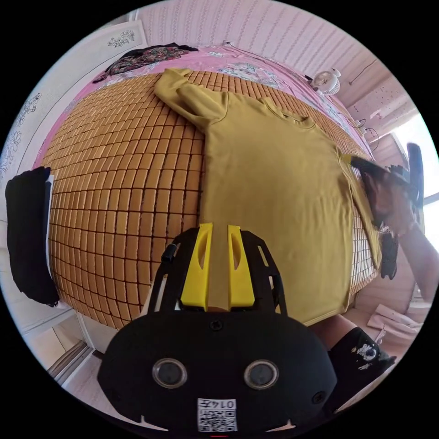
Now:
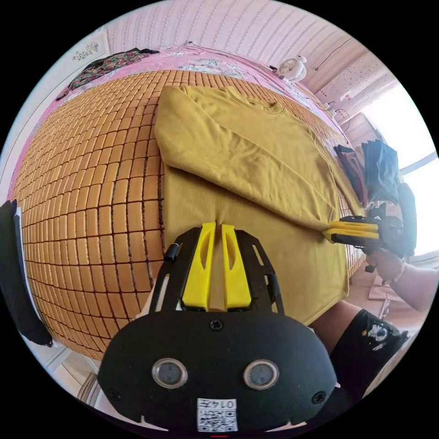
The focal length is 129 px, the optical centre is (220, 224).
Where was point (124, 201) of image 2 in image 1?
[169, 188]
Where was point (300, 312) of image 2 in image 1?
[299, 314]
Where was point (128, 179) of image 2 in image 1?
[174, 170]
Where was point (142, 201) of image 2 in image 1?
[184, 190]
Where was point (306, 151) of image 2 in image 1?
[329, 167]
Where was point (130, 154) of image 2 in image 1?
[176, 149]
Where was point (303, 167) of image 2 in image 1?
[324, 183]
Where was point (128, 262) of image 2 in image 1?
[164, 237]
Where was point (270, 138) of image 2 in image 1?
[298, 152]
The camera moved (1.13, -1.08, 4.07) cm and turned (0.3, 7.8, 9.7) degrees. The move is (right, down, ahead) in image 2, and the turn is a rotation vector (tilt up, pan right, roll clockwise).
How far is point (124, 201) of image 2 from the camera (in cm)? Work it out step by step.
Same point in image 1: (169, 188)
Lens distortion: too large to triangulate
Depth ≈ 15.1 cm
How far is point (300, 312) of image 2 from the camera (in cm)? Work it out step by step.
Same point in image 1: (299, 314)
Lens distortion: too large to triangulate
Depth ≈ 19.5 cm
